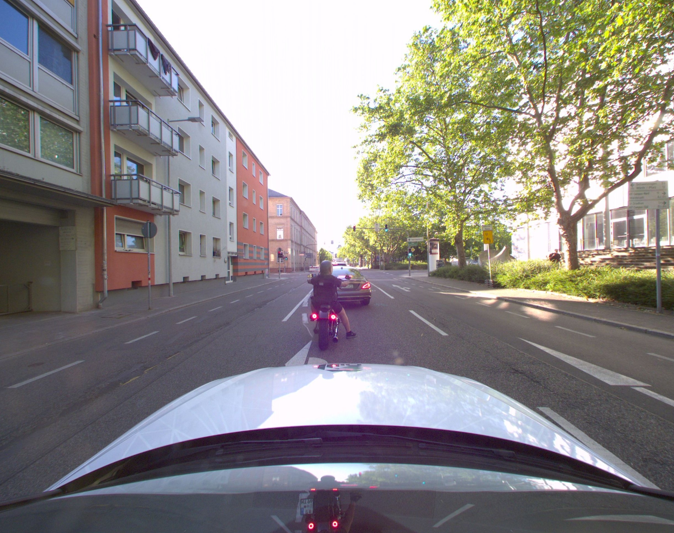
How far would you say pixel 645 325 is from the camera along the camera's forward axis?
20.2ft

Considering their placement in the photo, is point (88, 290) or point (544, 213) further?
point (544, 213)

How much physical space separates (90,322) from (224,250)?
487 inches

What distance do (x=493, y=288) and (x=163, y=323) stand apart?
14.9 metres

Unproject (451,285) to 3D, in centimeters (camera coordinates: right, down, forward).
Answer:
(739, 118, 1739)

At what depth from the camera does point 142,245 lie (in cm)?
1220

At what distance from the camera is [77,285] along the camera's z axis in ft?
29.1

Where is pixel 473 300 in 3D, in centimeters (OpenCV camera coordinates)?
(547, 134, 1078)

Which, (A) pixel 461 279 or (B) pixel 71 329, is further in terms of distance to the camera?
(A) pixel 461 279

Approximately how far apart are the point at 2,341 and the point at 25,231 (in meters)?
5.40

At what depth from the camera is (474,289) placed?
48.3 feet

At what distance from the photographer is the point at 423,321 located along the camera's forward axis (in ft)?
23.0

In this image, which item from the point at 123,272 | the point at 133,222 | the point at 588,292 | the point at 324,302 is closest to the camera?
the point at 324,302

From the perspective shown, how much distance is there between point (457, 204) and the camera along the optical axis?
17526mm

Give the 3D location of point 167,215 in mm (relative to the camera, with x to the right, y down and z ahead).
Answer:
(-8016, -2373, 12531)

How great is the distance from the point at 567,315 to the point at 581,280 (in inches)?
139

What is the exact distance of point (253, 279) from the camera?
26.6 metres

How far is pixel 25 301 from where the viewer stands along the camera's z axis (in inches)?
356

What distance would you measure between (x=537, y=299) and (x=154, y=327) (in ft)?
42.3

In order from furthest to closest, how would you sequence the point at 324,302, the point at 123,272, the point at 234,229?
the point at 234,229 → the point at 123,272 → the point at 324,302

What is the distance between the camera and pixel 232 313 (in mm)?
8820

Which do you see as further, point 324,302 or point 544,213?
point 544,213

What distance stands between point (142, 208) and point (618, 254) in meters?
25.7
